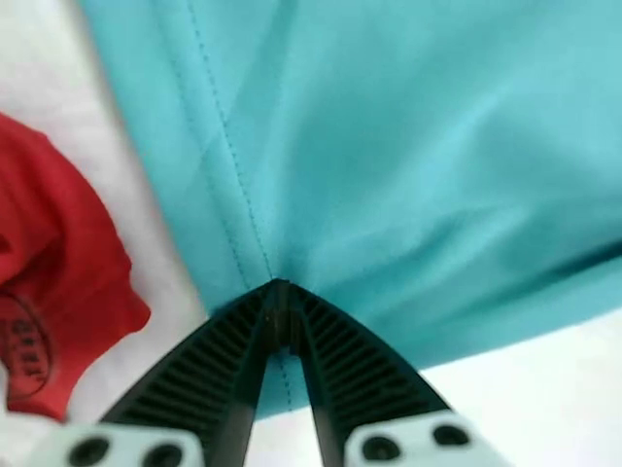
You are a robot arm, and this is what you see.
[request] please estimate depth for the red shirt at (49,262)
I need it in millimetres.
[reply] 104 millimetres
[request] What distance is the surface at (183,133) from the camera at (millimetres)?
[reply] 107 millimetres
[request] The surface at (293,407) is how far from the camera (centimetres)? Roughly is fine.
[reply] 13 centimetres
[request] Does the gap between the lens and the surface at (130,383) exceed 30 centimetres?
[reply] no
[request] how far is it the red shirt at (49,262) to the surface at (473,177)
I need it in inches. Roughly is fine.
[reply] 4 inches
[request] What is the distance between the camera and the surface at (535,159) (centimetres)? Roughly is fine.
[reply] 11 centimetres
